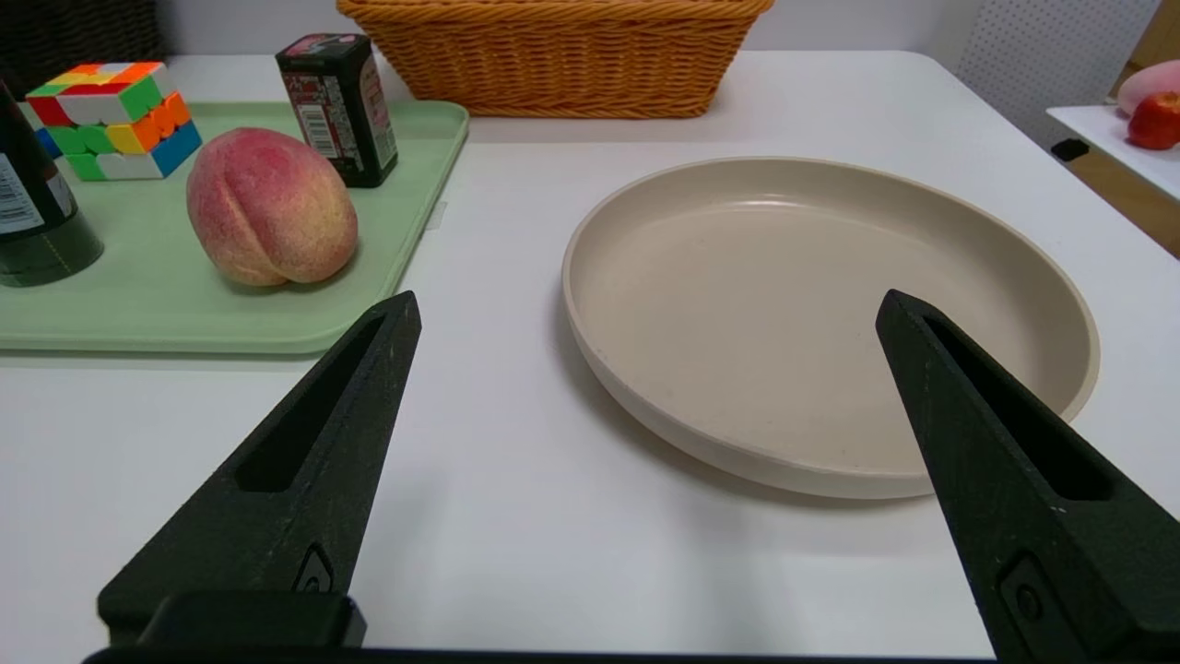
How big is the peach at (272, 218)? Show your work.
Real size ≈ 7.0 cm
Opposite edges: (272, 131), (272, 284)
Size in pixels = 284 - 131 = 153 px
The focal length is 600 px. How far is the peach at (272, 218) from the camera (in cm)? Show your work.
Distance from the camera = focal length · real size / size in pixels = 600 · 7.0 / 153 = 27.5 cm
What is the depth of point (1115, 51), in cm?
118.0
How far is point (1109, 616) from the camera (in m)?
0.065
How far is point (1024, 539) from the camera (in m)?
0.079
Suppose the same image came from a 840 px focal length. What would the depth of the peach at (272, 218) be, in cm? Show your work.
Distance from the camera = focal length · real size / size in pixels = 840 · 7.0 / 153 = 38.4 cm
